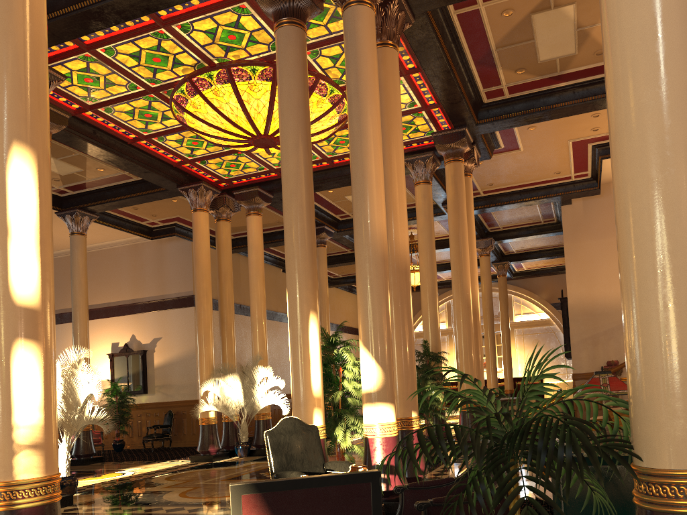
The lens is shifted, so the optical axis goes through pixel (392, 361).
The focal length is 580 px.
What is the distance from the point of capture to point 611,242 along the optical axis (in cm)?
1538

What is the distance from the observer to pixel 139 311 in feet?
56.9

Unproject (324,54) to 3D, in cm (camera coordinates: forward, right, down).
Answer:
(849, -101, -446)

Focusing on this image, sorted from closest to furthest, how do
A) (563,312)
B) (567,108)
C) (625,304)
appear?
(625,304) → (567,108) → (563,312)

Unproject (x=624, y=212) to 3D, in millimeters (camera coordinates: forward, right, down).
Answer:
(2116, 844, -541)

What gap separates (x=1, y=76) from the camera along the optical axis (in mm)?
3074

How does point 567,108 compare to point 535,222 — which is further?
point 535,222

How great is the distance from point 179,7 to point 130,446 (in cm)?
1321

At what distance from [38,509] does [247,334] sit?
54.6ft

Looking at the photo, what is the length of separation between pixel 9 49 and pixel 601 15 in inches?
118

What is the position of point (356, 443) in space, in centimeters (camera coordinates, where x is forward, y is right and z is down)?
(1407, -76, 198)

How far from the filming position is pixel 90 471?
39.1 ft

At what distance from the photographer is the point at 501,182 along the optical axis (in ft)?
47.5

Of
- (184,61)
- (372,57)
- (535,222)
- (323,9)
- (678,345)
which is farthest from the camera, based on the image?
(535,222)

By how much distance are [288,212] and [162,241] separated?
486 inches

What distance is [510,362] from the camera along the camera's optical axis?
74.0ft

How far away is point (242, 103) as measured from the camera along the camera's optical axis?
893 cm

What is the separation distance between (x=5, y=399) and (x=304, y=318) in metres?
3.50

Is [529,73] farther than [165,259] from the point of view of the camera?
No

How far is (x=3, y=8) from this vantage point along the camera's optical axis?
3.10m

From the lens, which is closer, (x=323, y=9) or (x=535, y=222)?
(x=323, y=9)

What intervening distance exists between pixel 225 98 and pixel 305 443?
6498mm

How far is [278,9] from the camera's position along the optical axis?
6.45 metres
